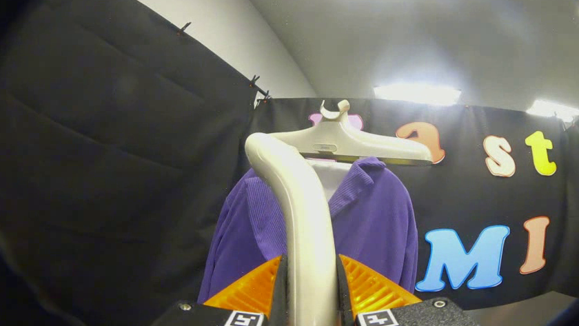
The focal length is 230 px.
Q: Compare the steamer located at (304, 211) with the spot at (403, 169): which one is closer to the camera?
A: the steamer located at (304, 211)
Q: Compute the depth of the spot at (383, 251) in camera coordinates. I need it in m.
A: 0.285 m
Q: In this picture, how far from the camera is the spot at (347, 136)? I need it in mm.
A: 415 mm
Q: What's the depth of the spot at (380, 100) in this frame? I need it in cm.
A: 109.6 cm
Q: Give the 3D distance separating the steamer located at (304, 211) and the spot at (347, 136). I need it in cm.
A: 31.9 cm
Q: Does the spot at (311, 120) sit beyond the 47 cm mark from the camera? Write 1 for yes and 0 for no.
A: 1
